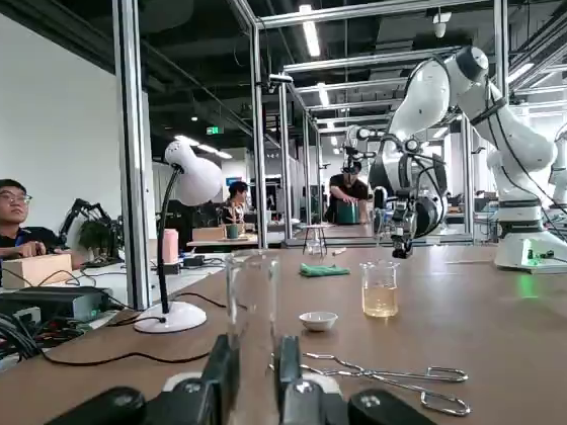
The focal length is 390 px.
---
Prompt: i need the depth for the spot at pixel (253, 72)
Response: 200.3 cm.

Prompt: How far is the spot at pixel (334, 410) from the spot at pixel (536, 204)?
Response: 129.6 cm.

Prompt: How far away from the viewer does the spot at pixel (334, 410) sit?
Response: 10.3 cm.

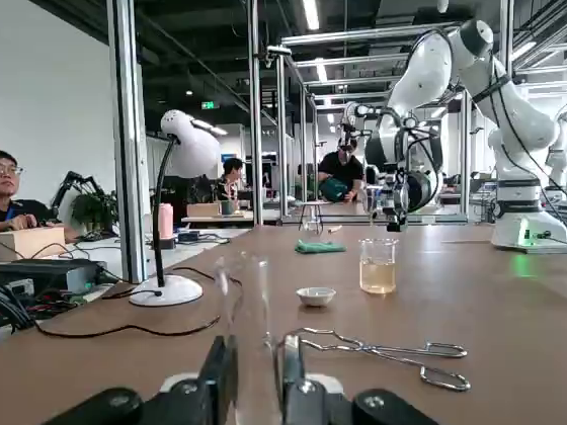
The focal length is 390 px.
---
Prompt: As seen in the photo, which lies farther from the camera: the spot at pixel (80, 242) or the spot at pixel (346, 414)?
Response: The spot at pixel (80, 242).

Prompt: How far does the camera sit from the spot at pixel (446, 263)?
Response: 100.4 cm.

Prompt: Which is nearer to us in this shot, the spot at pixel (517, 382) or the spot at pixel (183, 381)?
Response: The spot at pixel (183, 381).

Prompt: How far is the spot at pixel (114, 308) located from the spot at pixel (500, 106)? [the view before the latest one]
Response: 117.5 cm.

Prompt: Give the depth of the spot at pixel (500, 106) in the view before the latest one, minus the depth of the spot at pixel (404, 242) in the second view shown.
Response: -22.7 cm.

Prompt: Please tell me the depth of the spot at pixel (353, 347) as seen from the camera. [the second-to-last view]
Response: 59.1 cm.

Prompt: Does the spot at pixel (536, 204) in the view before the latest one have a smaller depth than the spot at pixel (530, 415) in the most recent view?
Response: No.

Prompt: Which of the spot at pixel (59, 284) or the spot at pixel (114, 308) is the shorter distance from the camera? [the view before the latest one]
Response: The spot at pixel (114, 308).

